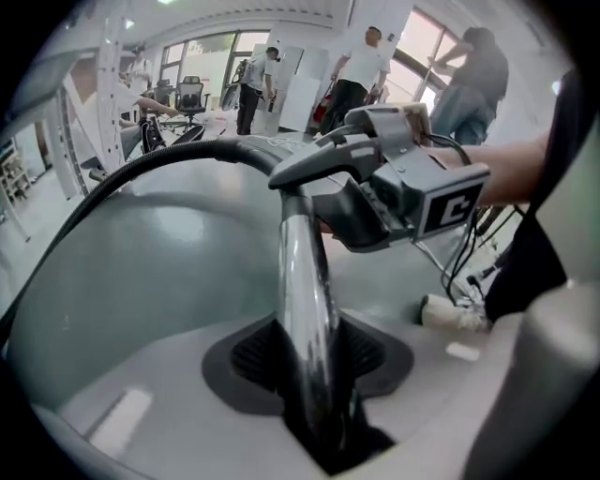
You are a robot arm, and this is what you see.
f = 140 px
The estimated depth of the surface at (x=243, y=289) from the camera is 15.8 cm.
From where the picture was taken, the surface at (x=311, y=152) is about 11.5 cm away.
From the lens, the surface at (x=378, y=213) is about 12.5 cm away.
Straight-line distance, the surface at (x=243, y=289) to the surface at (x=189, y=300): 6.3 cm.
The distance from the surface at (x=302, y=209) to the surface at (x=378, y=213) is 7.3 cm.
